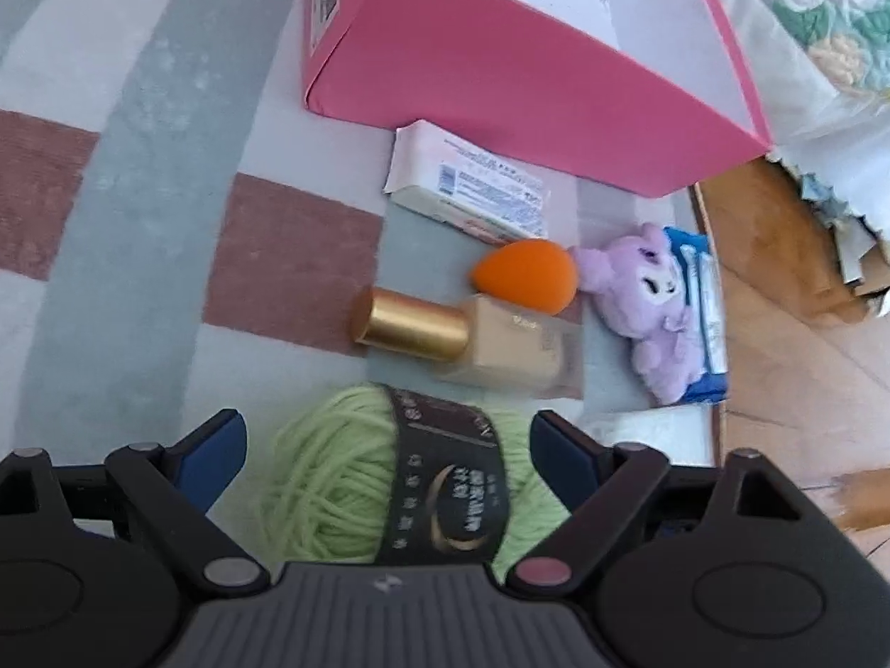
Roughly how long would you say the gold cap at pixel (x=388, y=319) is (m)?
0.050 meters
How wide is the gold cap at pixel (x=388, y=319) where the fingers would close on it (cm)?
2.3 centimeters
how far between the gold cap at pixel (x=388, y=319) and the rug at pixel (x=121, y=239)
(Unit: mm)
113 millimeters
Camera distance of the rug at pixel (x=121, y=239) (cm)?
19.3 centimeters
